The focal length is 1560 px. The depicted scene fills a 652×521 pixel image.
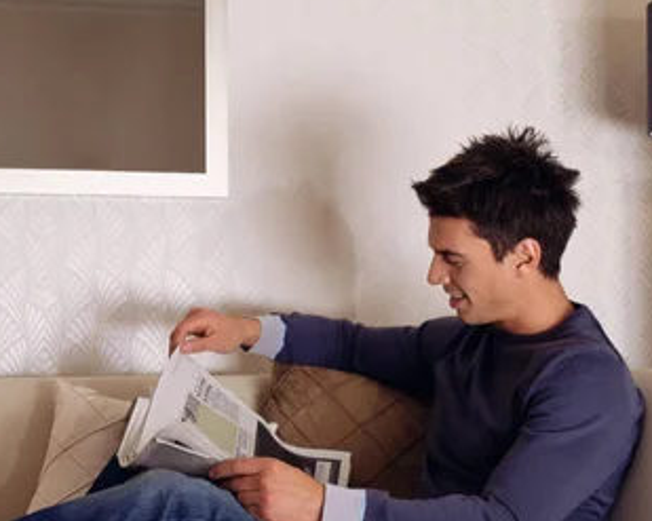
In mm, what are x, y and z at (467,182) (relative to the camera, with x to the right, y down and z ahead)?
(225, -124, 2509)

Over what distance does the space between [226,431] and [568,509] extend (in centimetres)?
55

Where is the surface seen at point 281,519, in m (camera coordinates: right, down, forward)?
(-0.06, 0.36, 2.13)

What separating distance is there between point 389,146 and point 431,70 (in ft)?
0.61

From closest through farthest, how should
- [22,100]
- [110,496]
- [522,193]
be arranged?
[110,496]
[522,193]
[22,100]

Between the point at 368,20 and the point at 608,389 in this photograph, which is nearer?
the point at 608,389

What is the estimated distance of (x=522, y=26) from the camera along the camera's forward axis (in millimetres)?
3388

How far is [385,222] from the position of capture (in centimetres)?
330

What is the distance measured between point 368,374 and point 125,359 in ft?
1.79

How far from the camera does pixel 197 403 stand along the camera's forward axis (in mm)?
2439

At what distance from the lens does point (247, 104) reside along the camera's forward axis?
3213 millimetres

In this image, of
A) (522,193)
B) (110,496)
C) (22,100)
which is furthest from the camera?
(22,100)

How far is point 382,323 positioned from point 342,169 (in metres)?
0.33

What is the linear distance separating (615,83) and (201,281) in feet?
3.36

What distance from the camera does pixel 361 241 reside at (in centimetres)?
328

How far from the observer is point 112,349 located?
10.2 feet

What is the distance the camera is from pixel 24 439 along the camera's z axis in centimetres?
278

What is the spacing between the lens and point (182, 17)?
10.4ft

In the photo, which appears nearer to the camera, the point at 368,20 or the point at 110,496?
the point at 110,496

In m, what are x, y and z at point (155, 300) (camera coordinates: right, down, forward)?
(-0.35, 0.08, 3.15)

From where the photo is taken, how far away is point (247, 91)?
321 centimetres

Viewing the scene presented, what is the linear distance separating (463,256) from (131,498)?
2.32 feet
